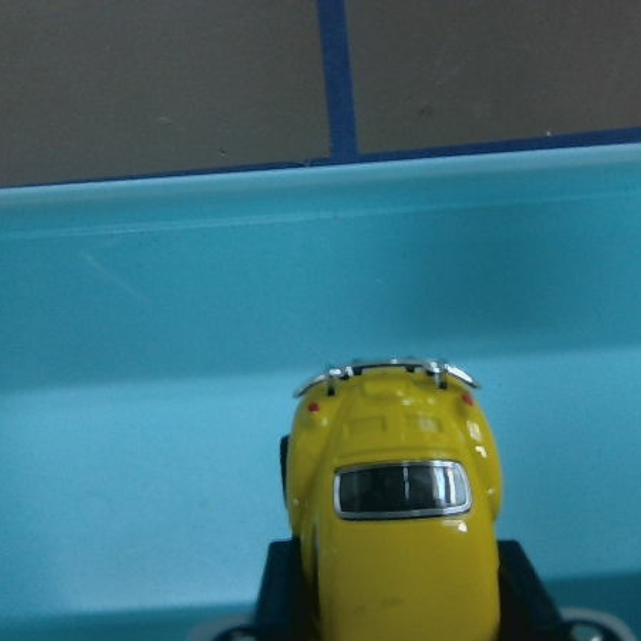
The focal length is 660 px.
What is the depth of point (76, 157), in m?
0.25
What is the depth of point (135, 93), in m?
0.24
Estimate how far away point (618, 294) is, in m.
0.26
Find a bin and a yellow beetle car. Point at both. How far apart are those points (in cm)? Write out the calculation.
Bin: pixel (104, 344), depth: about 25.6 cm
Yellow beetle car: pixel (391, 462), depth: about 13.2 cm
Difference in the image plane: about 10.7 cm
Depth difference = 25.6 - 13.2 = 12.4 cm
Straight-line distance = sqrt(difference in the image plane^2 + depth difference^2) = sqrt(10.7^2 + 12.4^2) = 16.4 cm
